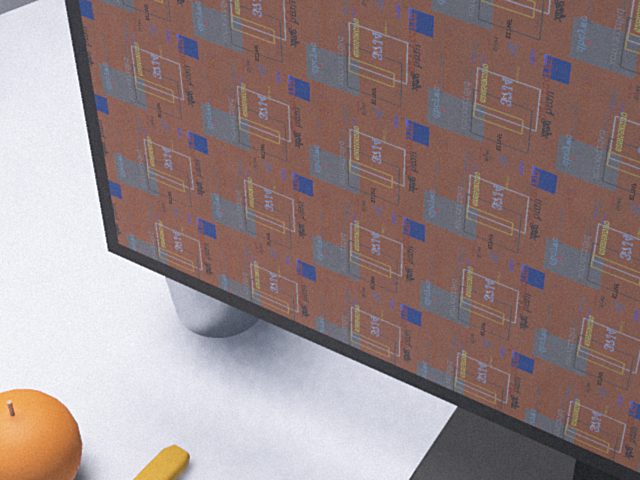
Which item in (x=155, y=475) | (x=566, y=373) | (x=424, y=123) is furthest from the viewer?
(x=155, y=475)

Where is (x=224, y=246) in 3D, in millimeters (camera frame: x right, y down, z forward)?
(-46, 3, 746)

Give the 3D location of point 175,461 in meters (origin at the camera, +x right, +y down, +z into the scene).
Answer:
(-0.075, 0.115, 0.806)

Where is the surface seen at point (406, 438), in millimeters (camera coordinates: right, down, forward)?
(46, 106, 824)

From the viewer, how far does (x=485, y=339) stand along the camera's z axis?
0.69m

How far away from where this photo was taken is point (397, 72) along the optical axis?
0.61 meters

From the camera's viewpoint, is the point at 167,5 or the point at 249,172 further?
the point at 249,172

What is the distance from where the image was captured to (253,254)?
2.421 feet

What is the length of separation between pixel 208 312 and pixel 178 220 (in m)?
0.11

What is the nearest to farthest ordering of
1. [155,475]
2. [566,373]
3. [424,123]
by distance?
[424,123] < [566,373] < [155,475]

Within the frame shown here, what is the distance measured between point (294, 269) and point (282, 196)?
46 millimetres

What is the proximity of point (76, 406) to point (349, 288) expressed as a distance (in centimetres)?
20.6

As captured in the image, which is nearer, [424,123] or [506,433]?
[424,123]

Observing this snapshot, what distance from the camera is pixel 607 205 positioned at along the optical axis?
1.947 ft

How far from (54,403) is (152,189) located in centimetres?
12.5

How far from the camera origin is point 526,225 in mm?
625

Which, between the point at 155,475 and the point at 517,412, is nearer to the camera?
the point at 517,412

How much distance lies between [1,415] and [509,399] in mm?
253

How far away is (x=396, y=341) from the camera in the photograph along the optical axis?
0.72m

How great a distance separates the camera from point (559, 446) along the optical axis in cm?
70.9

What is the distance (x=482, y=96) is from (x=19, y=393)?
1.038ft

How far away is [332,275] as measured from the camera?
0.71 m

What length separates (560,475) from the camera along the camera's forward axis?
79.3 cm
